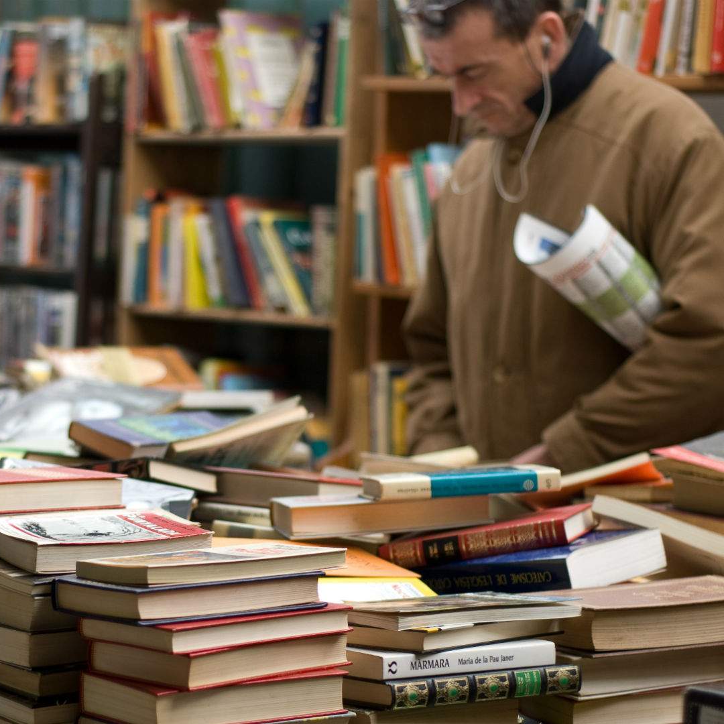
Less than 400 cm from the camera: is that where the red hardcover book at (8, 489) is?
yes

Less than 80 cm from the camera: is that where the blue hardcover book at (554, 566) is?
no

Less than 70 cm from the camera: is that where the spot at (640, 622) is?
no

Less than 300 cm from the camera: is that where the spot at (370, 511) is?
yes

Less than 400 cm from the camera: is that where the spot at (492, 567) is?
yes

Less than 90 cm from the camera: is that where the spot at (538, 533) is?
no

